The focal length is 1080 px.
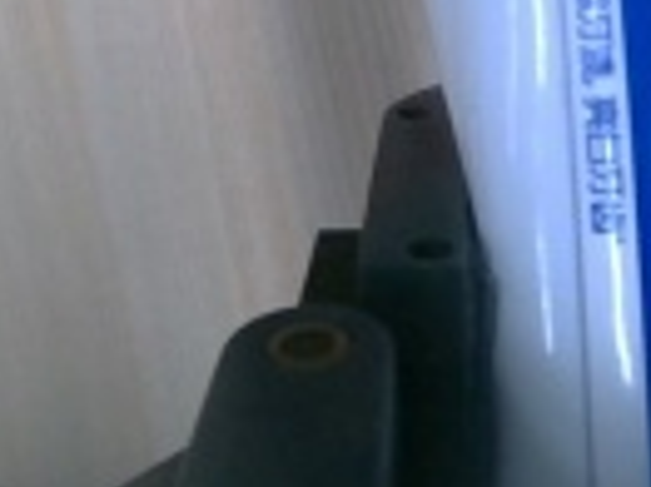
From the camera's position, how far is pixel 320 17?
180mm

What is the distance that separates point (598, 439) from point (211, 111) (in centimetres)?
11.5

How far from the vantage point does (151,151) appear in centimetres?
18.2

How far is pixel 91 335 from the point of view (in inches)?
7.18

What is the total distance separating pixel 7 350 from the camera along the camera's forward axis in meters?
0.18

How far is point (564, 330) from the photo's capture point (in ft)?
0.26

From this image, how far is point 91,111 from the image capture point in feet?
0.60

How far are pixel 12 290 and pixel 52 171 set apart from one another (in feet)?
0.07

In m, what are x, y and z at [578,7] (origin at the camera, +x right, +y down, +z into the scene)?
(0.018, -0.017, 0.075)

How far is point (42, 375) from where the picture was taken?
18.3 centimetres

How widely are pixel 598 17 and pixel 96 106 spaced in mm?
121

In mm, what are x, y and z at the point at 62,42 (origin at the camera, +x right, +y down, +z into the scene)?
(-43, -34, 182)

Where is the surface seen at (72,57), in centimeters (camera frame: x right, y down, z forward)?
(-4.1, -3.1, 18.2)

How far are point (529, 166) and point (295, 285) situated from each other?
10.5 centimetres

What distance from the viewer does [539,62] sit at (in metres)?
0.08

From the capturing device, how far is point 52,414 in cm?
18.3
